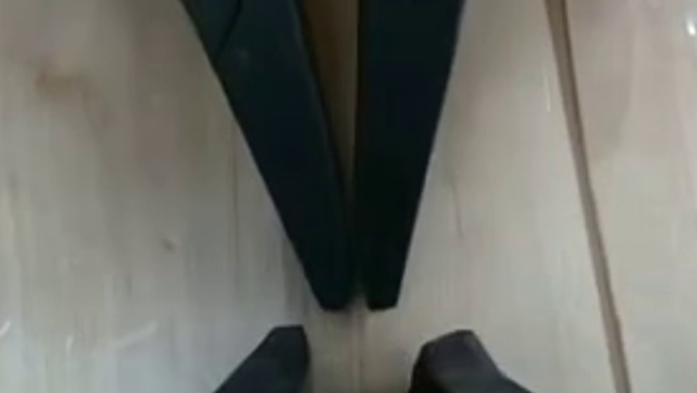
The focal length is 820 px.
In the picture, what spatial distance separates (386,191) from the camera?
96 millimetres

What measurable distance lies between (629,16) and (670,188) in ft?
0.082

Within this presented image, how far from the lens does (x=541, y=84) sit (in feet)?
0.378

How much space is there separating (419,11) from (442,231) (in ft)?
0.110

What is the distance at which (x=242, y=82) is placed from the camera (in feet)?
0.294

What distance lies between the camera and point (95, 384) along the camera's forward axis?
104 mm

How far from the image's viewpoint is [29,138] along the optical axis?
0.114m

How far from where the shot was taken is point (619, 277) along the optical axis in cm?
10.9

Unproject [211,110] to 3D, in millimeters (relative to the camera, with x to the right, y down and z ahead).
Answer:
(-19, -12, 116)

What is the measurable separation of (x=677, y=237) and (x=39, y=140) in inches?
3.45

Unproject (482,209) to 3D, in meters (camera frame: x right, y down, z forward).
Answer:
(0.018, 0.002, 0.111)

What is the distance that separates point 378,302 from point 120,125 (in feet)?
0.145

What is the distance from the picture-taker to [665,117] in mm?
114

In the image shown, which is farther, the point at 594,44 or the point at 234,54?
the point at 594,44

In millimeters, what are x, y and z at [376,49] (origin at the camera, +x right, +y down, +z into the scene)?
(3, -15, 89)

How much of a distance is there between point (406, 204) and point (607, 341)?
33mm

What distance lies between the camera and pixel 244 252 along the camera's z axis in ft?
0.361

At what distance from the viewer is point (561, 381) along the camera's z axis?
0.105m

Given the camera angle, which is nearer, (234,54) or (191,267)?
(234,54)
